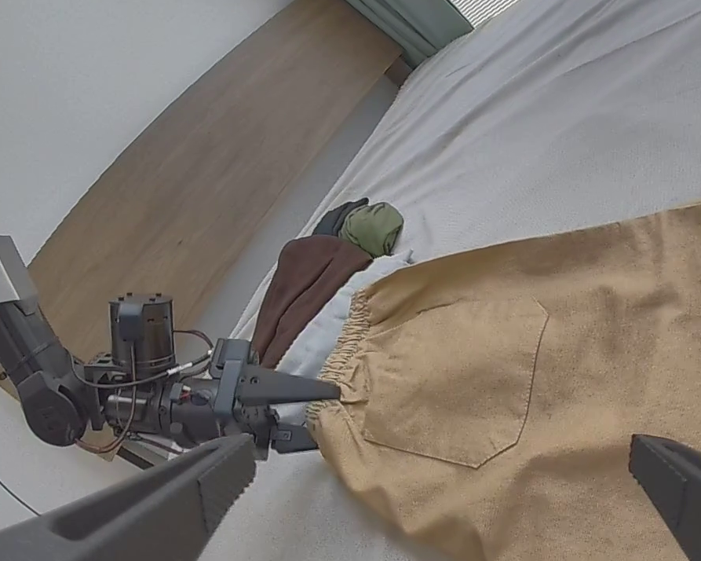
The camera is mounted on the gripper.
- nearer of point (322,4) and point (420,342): Point (420,342)
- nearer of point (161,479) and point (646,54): Point (161,479)
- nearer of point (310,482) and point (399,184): Point (310,482)
